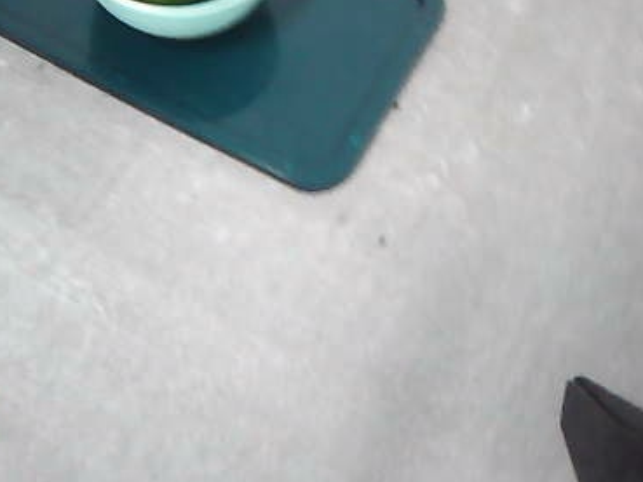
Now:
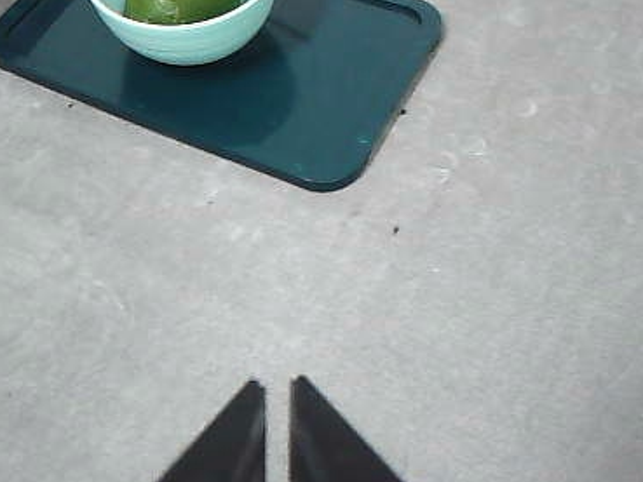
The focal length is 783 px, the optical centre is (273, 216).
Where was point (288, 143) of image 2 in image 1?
[278, 137]
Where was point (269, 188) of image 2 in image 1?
[256, 185]
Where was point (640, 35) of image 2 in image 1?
[637, 37]
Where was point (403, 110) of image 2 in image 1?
[395, 104]
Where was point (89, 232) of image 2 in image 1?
[66, 223]
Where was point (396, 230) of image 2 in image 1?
[382, 242]
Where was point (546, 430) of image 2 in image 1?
[512, 460]
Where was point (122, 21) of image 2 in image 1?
out of view
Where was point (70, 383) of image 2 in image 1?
[51, 393]
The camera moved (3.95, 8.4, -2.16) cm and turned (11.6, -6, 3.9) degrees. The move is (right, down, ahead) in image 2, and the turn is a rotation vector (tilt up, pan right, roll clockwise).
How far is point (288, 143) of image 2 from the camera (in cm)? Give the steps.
Same point in image 1: (278, 137)
Lens distortion: small
Without the rotation = (278, 137) rotated by (-11.6, 6, -3.9) degrees = (361, 293)
Disparity in y = 293 - 143 = 150 px
Pixels from centre = 293 - 216 = 77 px
Depth = (focal length · move down - pixels from centre · move ahead) / disparity = (783 · 8.4 - 77 · (-2.16)) / 150 = (6577.2 - (-166.32)) / 150 = 6743.52 / 150 = 45.0 cm
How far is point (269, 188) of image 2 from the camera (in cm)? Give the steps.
Same point in image 1: (256, 185)
Lens distortion: small
Without the rotation = (256, 185) rotated by (-11.6, 6, -3.9) degrees = (342, 343)
Disparity in y = 343 - 188 = 155 px
Pixels from centre = 343 - 216 = 127 px
Depth = (focal length · move down - pixels from centre · move ahead) / disparity = (783 · 8.4 - 127 · (-2.16)) / 155 = (6577.2 - (-274.32)) / 155 = 6851.52 / 155 = 44.2 cm
